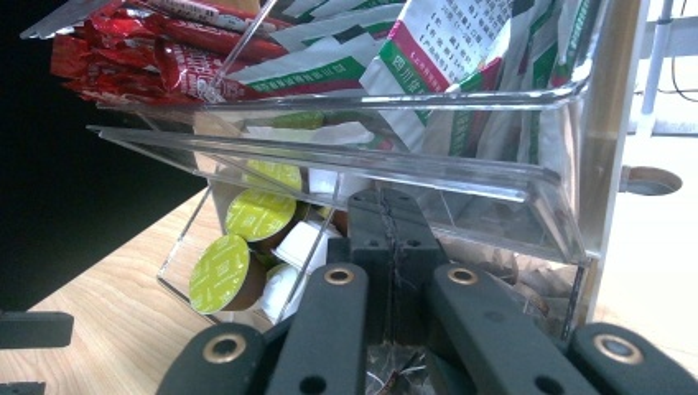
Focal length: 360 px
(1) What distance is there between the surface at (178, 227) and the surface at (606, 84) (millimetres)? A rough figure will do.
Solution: Looks like 507 mm.
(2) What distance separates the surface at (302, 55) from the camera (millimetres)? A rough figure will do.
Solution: 123 mm.
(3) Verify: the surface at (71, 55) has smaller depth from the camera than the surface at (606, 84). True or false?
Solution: False
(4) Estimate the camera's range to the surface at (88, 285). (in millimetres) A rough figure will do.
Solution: The depth is 436 mm.
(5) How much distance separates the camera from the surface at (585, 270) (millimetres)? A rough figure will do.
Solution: About 117 mm.
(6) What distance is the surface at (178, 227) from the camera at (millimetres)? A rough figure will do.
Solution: 497 mm.
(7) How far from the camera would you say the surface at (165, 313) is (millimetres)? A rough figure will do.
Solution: That's 353 mm.
